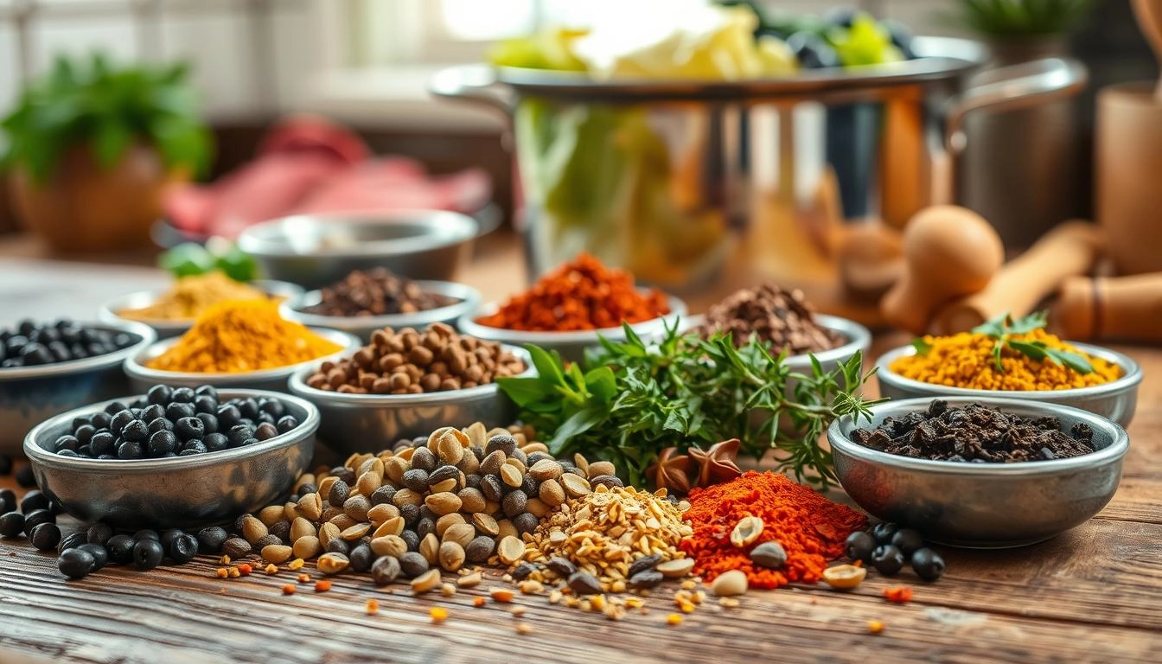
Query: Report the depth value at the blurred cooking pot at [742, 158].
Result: From the viewpoint of this photo, the blurred cooking pot at [742, 158] is 931 millimeters away.
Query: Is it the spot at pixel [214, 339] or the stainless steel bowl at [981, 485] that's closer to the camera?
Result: Between the spot at pixel [214, 339] and the stainless steel bowl at [981, 485], the lens is nearest to the stainless steel bowl at [981, 485].
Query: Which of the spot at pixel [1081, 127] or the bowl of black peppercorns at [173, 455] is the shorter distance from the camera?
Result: The spot at pixel [1081, 127] and the bowl of black peppercorns at [173, 455] differ in depth, and the closer of them is the bowl of black peppercorns at [173, 455].
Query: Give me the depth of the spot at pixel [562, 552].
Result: Relative to the camera, the spot at pixel [562, 552] sits at a depth of 708 millimeters.
